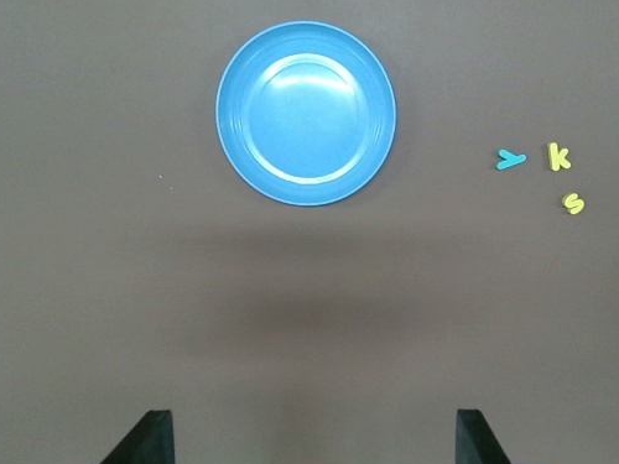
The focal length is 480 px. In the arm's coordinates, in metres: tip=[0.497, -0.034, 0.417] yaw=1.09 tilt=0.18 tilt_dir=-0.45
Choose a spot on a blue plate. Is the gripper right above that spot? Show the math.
Blue plate: at (306, 100)
Where the gripper would land: (335, 198)
Gap right in the picture ≈ -0.030 m
Gap up in the picture ≈ 0.110 m
Picture right, in the arm's axes = (cos(yaw), sin(yaw)) = (cos(1.09), sin(1.09)) = (0.462, 0.887)
Picture up, in the arm's axes = (-sin(yaw), cos(yaw)) = (-0.887, 0.462)
Move = gap right · picture right + gap up · picture up = -0.030 · (0.462, 0.887) + 0.110 · (-0.887, 0.462) = (-0.111, 0.024) m
Goal = tip + move = (0.497, -0.034) + (-0.111, 0.024) = (0.386, -0.010) m
Length of the move = √((-0.111)² + 0.024²) = 0.114 m
Lined up (within 0.02 m)? 0.114 ≥ 0.02, so no
